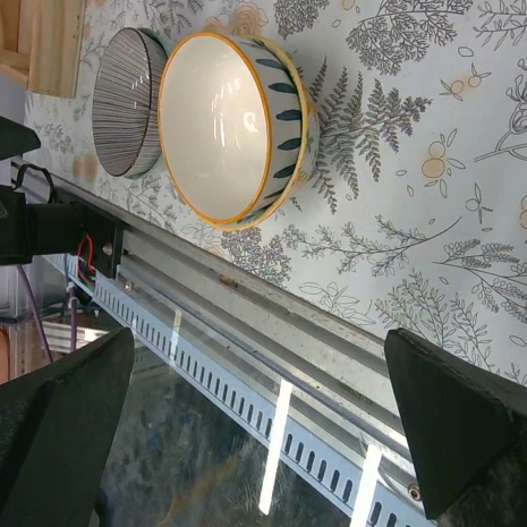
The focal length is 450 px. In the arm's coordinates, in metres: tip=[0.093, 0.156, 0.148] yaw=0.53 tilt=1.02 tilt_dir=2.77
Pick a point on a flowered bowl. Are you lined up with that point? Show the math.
Flowered bowl: at (230, 113)
Spot straight below the gripper: (442, 266)
Error right in the picture: about -0.128 m
Error up in the picture: about 0.094 m
Picture right, in the arm's axes = (cos(yaw), sin(yaw)) = (cos(0.53), sin(0.53)) = (0.863, 0.506)
Picture up, in the arm's axes = (-sin(yaw), cos(yaw)) = (-0.506, 0.863)
Move = error right * picture right + error up * picture up = -0.128 * (0.863, 0.506) + 0.094 * (-0.506, 0.863) = (-0.158, 0.016) m
Target = tip + move = (0.093, 0.156) + (-0.158, 0.016) = (-0.065, 0.172) m
Length of the move = sqrt((-0.158)^2 + 0.016^2) = 0.159 m
Lined up (within 0.02 m)? 0.159 >= 0.02, so no
